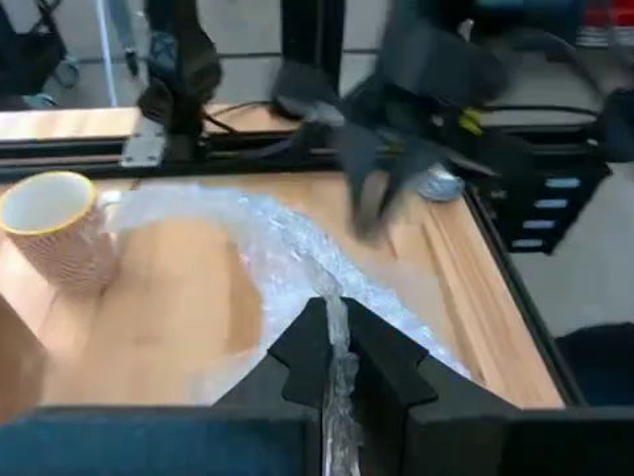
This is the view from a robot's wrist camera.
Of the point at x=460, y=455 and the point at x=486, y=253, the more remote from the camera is the point at x=486, y=253.
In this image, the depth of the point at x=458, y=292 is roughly 18.7 inches.
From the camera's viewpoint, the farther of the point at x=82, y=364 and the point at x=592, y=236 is the point at x=592, y=236.
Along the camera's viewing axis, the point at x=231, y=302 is 17.6 inches out.
